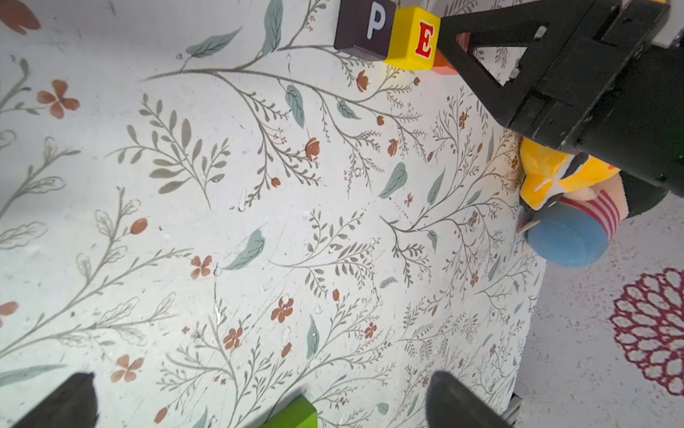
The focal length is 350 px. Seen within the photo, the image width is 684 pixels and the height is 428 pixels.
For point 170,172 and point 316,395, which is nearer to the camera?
point 170,172

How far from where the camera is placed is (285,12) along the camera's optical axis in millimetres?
165

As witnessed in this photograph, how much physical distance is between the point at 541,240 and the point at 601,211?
0.06m

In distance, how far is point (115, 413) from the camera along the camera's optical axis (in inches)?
5.94

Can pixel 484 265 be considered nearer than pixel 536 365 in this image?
Yes

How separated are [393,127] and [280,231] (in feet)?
0.36

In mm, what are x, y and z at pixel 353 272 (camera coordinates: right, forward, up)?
(5, 260, -39)

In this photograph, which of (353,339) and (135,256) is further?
(353,339)

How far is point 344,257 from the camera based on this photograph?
0.813 feet

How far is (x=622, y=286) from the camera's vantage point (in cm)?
61.8

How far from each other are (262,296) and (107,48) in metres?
0.14

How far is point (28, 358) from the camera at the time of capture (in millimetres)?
118

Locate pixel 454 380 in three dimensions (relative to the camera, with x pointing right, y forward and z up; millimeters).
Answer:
(25, 91, -36)

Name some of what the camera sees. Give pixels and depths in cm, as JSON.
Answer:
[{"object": "doll", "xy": [567, 207], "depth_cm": 45.7}]

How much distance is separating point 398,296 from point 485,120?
17.1cm

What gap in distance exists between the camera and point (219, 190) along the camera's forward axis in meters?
0.16

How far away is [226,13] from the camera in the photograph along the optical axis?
14.3 centimetres

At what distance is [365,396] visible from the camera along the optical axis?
31.5 centimetres
